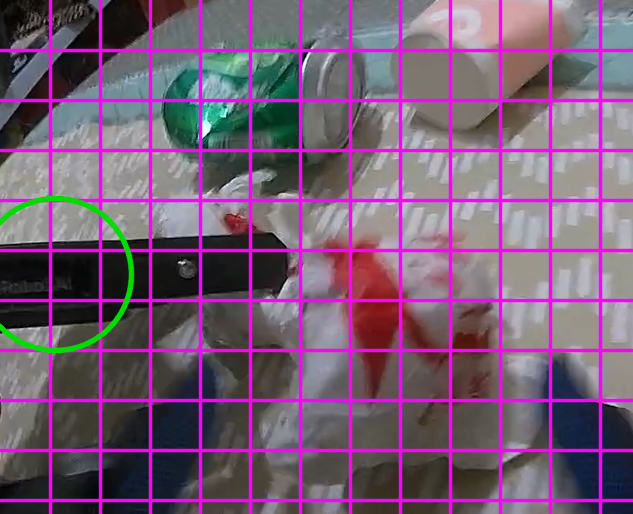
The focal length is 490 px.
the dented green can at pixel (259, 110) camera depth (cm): 21.8
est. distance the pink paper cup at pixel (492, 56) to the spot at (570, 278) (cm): 10.4
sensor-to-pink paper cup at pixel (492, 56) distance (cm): 19.3
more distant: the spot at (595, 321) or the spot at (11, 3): spot at (11, 3)
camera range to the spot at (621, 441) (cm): 8.3
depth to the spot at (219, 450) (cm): 17.2
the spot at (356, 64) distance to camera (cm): 22.6
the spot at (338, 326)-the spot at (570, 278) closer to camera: spot at (338, 326)
